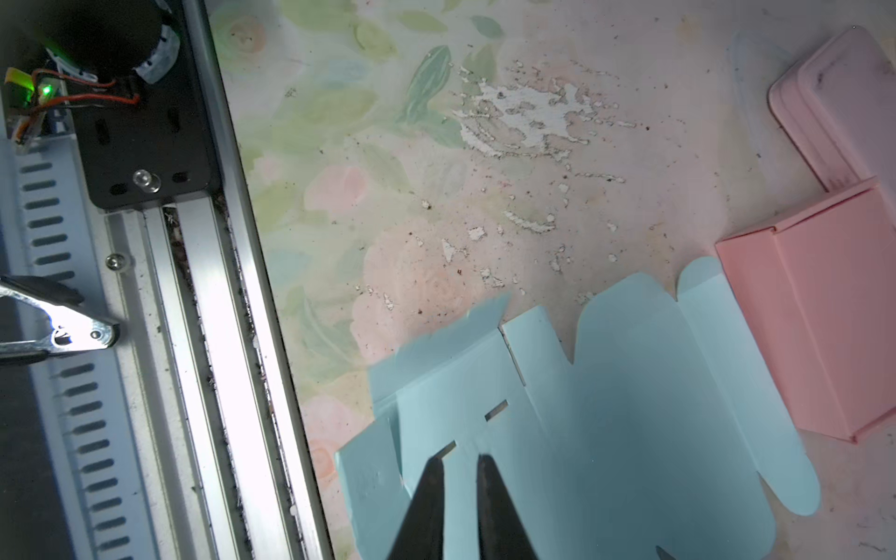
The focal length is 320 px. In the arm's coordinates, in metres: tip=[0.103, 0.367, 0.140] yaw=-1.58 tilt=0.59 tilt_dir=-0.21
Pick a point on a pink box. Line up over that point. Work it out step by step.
Pink box: pixel (810, 267)
Going straight down, the gripper lands at: (427, 392)
Error right in the image ≈ 0.266 m
Error up in the image ≈ 0.080 m
Image right, in the arm's axes = (cos(yaw), sin(yaw)) = (cos(-1.58), sin(-1.58)) = (-0.009, -1.000)
Image up, in the arm's axes = (-sin(yaw), cos(yaw)) = (1.000, -0.009)
Move = error right · image right + error up · image up = 0.266 · (-0.009, -1.000) + 0.080 · (1.000, -0.009) = (0.078, -0.267) m
Target = tip + move = (0.103, 0.367) + (0.078, -0.267) = (0.181, 0.100) m
Distance to move = √(0.078² + (-0.267)²) = 0.278 m
Already lined up (within 0.02 m)? 0.278 ≥ 0.02, so no
